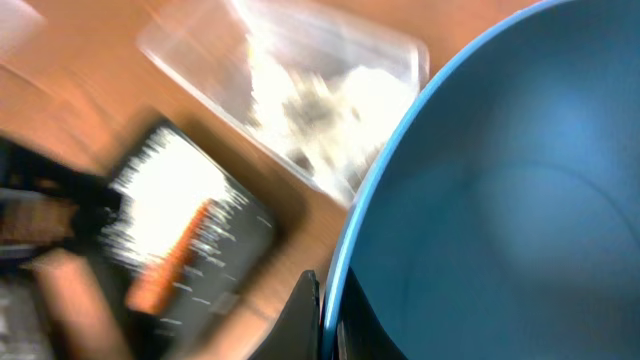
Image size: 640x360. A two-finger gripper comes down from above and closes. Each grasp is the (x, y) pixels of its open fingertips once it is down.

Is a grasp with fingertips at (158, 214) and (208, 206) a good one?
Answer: No

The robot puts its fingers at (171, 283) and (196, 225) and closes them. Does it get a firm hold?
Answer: No

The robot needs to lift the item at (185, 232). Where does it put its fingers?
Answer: [[162, 250], [207, 257]]

